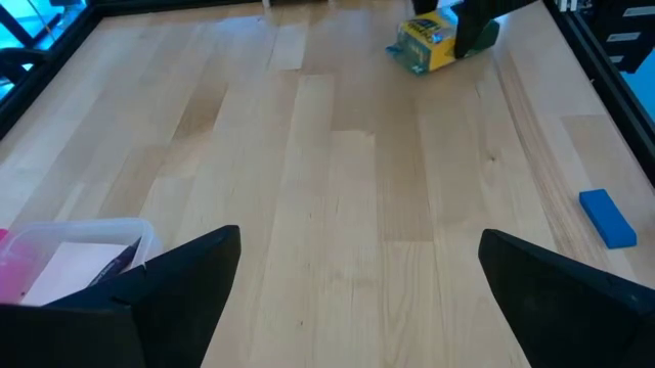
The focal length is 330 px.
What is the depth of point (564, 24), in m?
0.427
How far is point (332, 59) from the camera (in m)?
0.445
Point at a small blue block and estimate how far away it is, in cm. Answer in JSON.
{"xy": [608, 217], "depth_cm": 26.6}
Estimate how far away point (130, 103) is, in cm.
44.2
